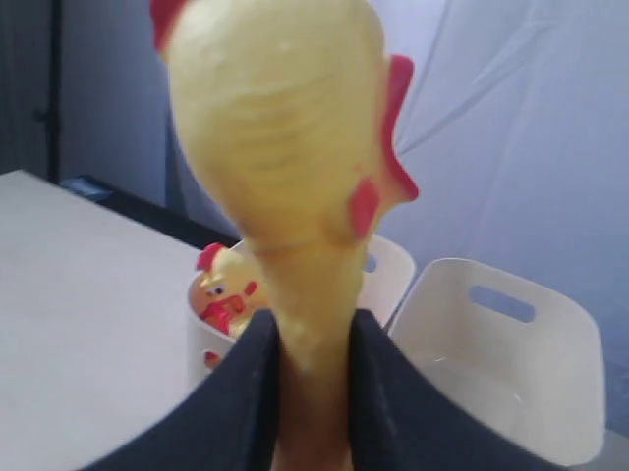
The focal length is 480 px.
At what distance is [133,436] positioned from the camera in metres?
0.473

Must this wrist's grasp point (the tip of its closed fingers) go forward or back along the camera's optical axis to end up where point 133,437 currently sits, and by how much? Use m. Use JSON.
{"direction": "forward", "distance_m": 0.352}

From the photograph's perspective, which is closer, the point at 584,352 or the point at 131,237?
the point at 584,352

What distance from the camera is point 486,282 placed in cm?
58.4

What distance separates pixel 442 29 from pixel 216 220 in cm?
69.5

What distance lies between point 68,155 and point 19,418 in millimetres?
1002

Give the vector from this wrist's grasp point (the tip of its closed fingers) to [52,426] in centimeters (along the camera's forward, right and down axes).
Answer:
(34.9, -24.9, 17.1)

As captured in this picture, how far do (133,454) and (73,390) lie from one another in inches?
20.59

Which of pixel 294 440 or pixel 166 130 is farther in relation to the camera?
pixel 166 130

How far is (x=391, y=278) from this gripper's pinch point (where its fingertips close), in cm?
47.0

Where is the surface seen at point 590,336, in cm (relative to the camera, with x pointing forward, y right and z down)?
(49.5, 28.1, 12.3)

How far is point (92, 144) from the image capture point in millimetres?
1256

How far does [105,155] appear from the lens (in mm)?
1249

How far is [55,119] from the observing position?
0.985m

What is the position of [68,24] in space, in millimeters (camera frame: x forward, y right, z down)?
(1139, -569, -446)

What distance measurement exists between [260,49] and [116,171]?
4.178 ft

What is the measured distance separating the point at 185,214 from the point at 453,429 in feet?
3.812

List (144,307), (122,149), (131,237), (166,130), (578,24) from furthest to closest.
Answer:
(122,149) > (166,130) > (131,237) > (144,307) > (578,24)

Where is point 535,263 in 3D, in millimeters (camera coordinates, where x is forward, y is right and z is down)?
(675, 308, 67)

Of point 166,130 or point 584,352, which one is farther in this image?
point 166,130

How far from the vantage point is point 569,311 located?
0.533m

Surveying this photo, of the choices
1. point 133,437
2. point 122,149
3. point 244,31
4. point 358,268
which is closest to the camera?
point 244,31

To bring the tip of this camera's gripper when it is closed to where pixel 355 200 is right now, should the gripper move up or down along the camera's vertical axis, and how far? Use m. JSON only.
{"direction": "up", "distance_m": 0.035}

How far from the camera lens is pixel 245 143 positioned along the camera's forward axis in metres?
0.085

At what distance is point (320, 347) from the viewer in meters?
0.100

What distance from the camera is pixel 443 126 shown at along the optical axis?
66.5 cm

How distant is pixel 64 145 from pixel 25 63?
0.770 ft
